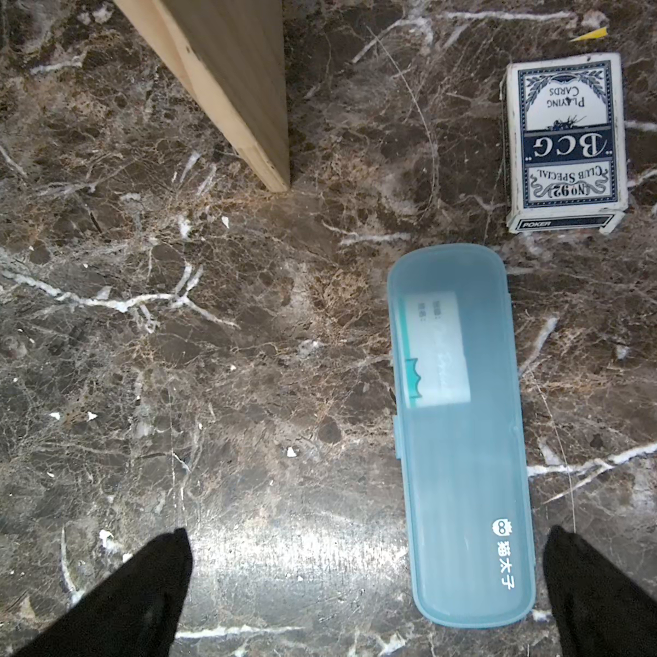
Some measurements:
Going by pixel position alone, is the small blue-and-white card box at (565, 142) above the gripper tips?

Yes.

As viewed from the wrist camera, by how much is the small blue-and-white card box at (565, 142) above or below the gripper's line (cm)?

8.7 centimeters up in the wrist view.

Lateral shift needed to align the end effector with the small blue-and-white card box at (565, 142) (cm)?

Should be 12.1 centimeters right.

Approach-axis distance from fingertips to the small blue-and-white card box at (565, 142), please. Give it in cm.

Roughly 18.7 centimeters.

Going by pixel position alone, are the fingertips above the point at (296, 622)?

Yes.

